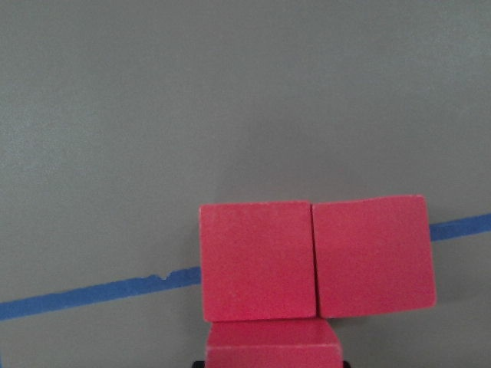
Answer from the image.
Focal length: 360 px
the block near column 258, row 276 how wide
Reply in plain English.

Maybe 4.9 cm.

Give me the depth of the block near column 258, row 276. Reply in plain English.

15.4 cm.

